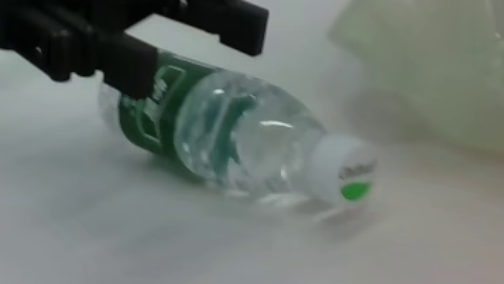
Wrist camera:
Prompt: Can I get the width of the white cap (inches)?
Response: 1.2 in

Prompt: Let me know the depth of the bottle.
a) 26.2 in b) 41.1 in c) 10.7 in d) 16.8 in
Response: d)

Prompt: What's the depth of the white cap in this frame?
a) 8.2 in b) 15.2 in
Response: b)

